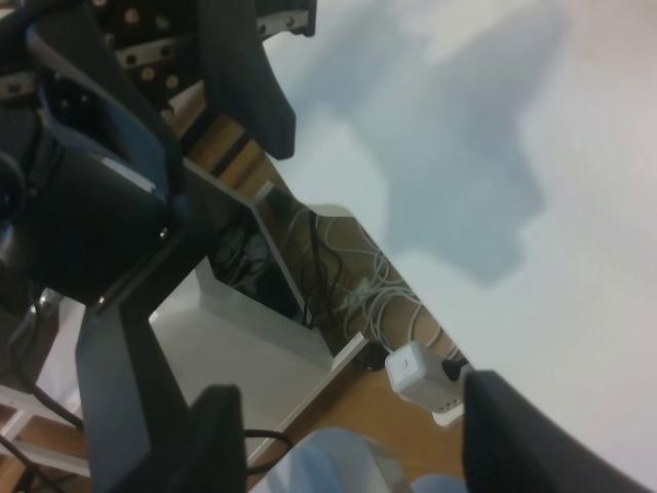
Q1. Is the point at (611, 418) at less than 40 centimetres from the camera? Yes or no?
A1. yes

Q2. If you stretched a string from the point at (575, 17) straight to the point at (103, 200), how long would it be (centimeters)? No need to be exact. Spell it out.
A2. twenty-six centimetres

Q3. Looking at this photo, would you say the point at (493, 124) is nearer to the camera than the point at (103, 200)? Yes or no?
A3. yes

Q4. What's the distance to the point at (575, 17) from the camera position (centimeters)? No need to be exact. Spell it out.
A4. twenty-eight centimetres

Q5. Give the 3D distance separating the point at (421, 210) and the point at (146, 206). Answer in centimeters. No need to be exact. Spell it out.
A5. seventeen centimetres

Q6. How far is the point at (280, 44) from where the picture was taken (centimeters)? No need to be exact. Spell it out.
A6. forty-seven centimetres

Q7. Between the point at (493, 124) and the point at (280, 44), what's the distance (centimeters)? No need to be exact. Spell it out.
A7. twenty-four centimetres

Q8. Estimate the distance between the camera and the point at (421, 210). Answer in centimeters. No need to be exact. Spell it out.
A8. twenty-nine centimetres

